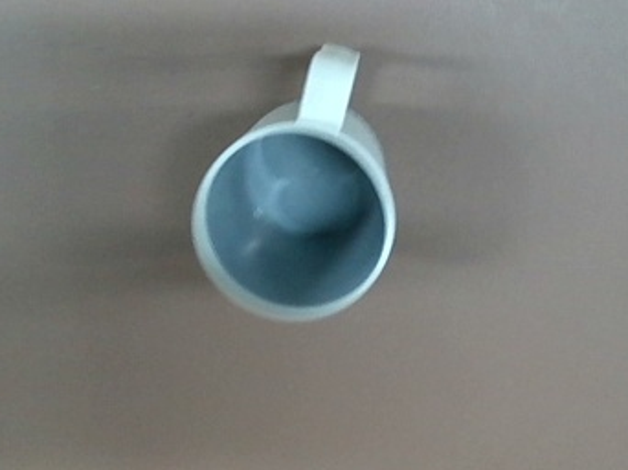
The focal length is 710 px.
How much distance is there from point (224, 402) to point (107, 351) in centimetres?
7.6

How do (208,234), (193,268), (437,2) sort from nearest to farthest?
(208,234) → (437,2) → (193,268)

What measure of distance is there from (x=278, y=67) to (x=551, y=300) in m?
0.196

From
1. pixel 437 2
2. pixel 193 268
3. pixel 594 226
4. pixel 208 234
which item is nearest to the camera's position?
pixel 208 234

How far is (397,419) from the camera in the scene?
1.398 ft

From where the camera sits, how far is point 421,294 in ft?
1.306

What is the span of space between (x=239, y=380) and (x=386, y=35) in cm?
21.5

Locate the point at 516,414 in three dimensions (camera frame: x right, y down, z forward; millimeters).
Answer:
(123, 108, 417)

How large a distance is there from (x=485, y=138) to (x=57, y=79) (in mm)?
223

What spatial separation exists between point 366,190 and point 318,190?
0.026 m

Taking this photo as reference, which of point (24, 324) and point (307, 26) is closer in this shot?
point (307, 26)

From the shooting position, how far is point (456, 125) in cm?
36.6

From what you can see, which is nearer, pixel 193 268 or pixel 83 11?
pixel 83 11

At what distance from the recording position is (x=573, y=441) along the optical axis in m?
0.420

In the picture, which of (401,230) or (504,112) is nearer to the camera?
(504,112)

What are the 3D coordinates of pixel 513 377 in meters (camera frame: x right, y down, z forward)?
(0.118, 0.084, 0.410)

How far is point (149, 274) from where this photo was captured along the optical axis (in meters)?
0.410

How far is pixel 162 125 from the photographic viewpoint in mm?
381

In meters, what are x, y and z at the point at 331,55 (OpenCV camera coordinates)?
(0.009, -0.084, 0.341)

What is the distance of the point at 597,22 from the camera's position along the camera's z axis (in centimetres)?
34.4

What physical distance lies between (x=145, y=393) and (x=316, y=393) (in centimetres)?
10.5

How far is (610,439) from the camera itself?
417mm

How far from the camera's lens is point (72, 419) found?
0.447 meters
